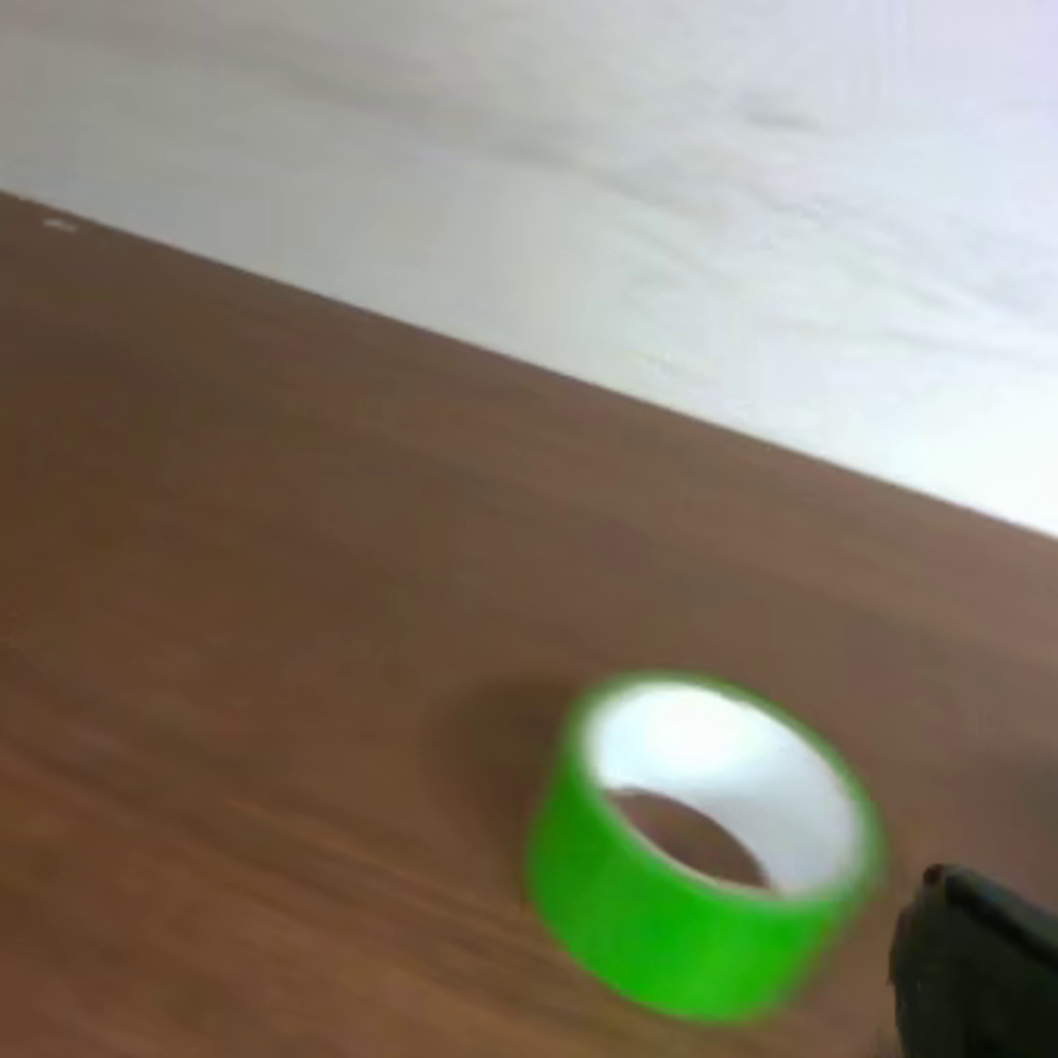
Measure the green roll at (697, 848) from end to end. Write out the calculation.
True size ≈ 8.6 cm
Edge pixels: (563, 748), (824, 944)
Size in pixels = √((824 - 563)² + (944 - 748)²) = 326 px
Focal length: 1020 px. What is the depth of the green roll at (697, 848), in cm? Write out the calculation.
Depth = focal length × true size / size in pixels = 1020 × 8.6 / 326 = 26.9 cm
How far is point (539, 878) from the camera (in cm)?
30.0
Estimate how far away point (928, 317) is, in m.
0.546
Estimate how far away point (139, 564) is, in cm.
39.8
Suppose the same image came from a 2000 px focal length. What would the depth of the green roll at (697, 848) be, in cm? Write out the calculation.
Depth = focal length × true size / size in pixels = 2000 × 8.6 / 326 = 52.8 cm
